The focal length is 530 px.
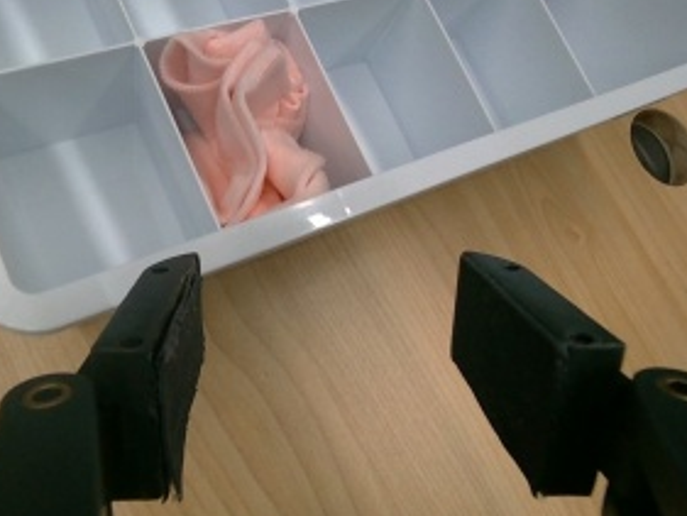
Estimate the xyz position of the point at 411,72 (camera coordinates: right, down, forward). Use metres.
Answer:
(0.030, -0.083, 0.240)

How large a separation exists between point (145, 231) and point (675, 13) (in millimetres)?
255

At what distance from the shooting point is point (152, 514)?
18.5 centimetres

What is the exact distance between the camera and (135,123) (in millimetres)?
214

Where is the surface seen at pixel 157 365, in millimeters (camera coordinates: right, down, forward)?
(-24, 14, 67)

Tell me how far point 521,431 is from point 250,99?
0.136m

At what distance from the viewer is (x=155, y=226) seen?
208mm

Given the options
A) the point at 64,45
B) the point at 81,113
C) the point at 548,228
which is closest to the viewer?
the point at 81,113

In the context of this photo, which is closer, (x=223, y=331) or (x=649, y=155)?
(x=223, y=331)

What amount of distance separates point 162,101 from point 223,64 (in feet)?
0.084

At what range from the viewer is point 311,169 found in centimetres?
16.5

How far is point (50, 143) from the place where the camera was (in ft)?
0.651

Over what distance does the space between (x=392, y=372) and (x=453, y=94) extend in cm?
12.0

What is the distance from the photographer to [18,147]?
0.190 m

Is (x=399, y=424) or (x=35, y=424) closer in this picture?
(x=35, y=424)

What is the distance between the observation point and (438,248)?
0.259 meters

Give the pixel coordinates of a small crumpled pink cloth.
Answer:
(257,118)

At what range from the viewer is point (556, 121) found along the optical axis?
0.192m
